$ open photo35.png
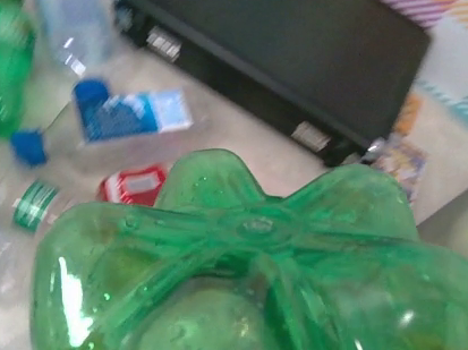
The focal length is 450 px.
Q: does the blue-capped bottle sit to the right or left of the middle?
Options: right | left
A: left
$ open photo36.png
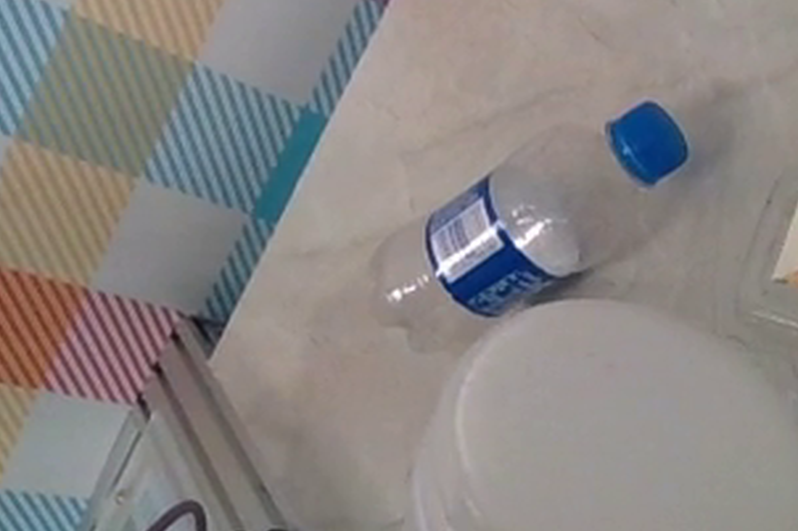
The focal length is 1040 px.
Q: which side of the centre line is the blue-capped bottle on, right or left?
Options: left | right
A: right
